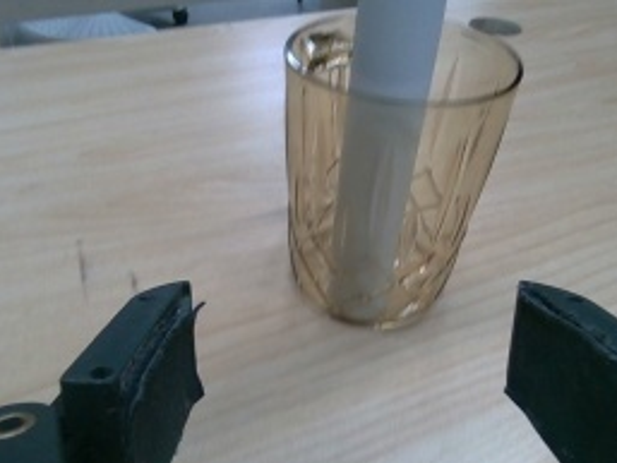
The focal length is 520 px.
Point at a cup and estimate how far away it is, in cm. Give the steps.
Location: (370, 265)
Edges: (288, 169), (485, 178)
Size in the image = sqrt((485 - 288)^2 + (178 - 169)^2) = 197 px
True size: about 6.9 cm
Distance = focal length * true size / size in the image = 520 * 6.9 / 197 = 18.2 cm
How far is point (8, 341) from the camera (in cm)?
20.8
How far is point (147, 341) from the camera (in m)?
0.080
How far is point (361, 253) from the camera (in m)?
0.196
